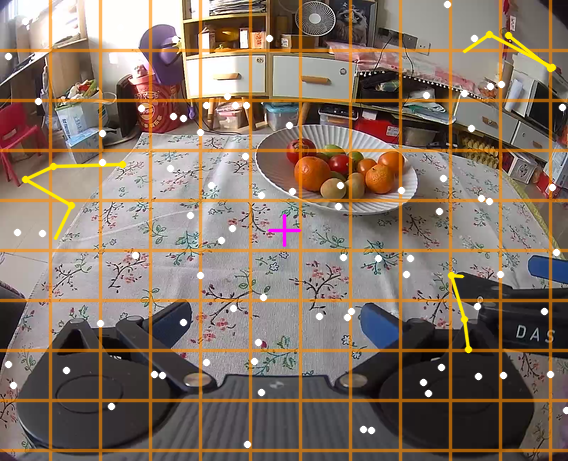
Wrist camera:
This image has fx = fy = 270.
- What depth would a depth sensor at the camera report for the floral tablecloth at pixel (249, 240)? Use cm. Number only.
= 27.6
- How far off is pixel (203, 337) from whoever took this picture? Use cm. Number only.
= 20.3
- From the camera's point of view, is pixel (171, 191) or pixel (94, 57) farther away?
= pixel (94, 57)
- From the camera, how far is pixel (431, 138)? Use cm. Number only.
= 113.8
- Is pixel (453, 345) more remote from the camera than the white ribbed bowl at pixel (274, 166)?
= nope
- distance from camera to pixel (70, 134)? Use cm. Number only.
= 108.9
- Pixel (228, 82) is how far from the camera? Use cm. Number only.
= 101.6
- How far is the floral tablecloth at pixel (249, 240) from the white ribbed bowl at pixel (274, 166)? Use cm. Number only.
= 10.3
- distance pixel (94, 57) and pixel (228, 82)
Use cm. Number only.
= 103.1
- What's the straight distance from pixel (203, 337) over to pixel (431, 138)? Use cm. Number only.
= 143.0
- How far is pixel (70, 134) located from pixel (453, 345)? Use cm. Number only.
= 173.3
